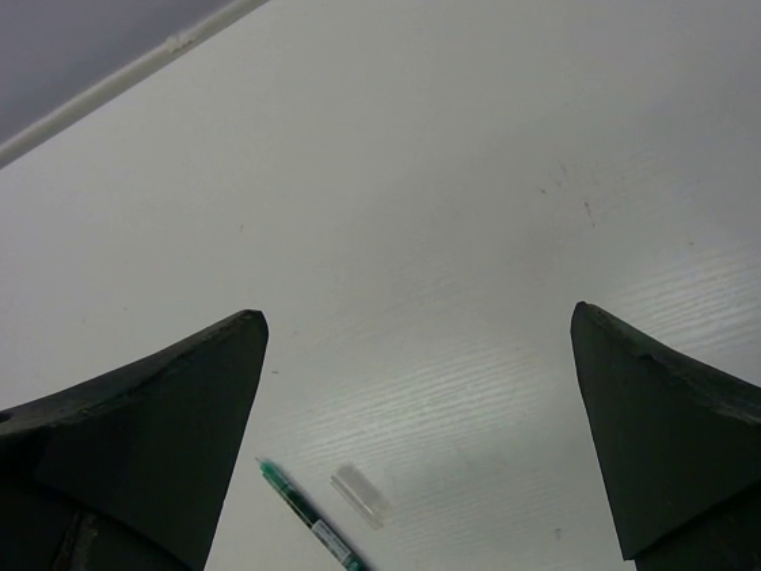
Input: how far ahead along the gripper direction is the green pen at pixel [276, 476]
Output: 3.5 cm
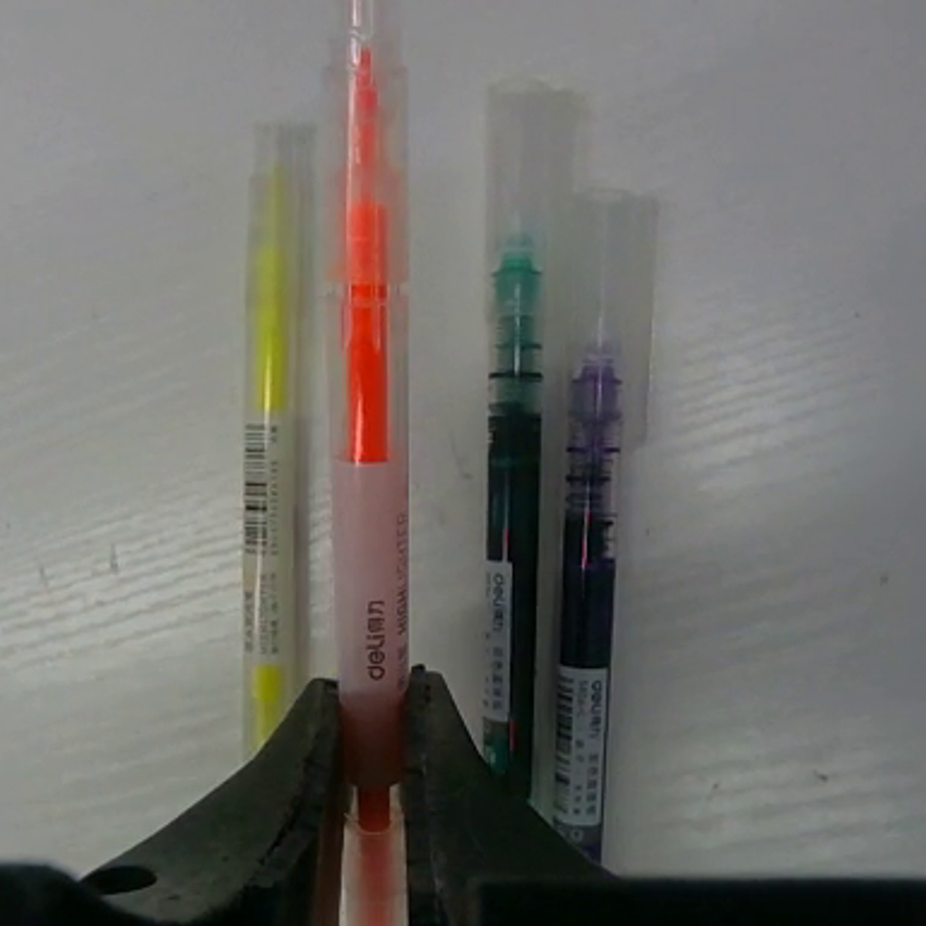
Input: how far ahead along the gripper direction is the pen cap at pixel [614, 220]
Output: 7.5 cm
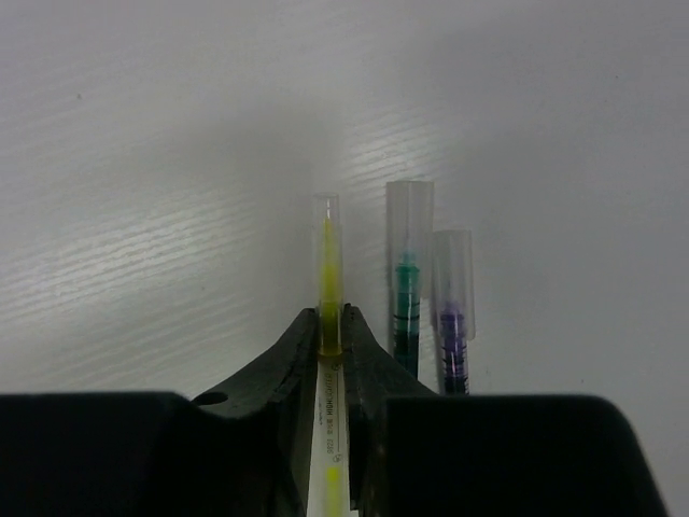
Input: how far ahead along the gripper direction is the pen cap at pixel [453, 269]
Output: 2.0 cm
